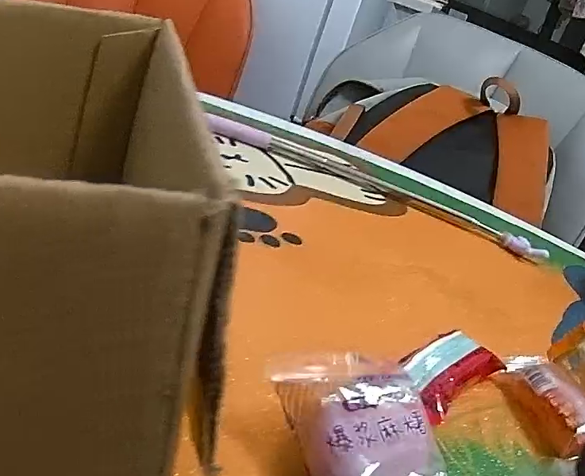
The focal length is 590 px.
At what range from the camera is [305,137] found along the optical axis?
1.705 ft

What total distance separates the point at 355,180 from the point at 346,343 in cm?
21.8

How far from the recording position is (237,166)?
0.40 m

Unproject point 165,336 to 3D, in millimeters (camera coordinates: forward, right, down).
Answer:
(99, -22, 16)

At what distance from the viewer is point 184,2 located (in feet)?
3.38

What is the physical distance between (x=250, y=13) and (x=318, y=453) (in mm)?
998

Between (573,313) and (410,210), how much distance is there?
0.451 feet

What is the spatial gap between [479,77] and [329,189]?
579 mm

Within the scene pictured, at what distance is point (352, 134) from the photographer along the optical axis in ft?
2.54

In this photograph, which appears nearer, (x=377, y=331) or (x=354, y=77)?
(x=377, y=331)

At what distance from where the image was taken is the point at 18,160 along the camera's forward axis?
0.24 metres

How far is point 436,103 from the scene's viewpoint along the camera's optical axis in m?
0.80

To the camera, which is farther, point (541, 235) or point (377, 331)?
point (541, 235)

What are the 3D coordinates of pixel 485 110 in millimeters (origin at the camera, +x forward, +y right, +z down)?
(794, 264, -187)

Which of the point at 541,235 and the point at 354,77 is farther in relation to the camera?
the point at 354,77

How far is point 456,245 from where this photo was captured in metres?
0.39

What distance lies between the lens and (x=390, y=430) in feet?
0.49
